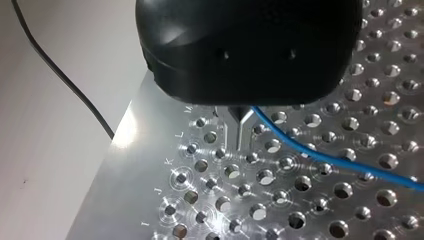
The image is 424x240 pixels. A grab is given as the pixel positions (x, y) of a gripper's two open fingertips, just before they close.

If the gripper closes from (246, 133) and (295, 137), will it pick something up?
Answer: Yes

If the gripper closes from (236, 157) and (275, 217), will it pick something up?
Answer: No

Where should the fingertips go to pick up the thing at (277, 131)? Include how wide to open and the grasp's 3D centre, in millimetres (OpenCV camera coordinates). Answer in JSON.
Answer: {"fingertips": [[246, 137], [294, 129]], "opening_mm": 28, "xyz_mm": [32, 2, 175]}

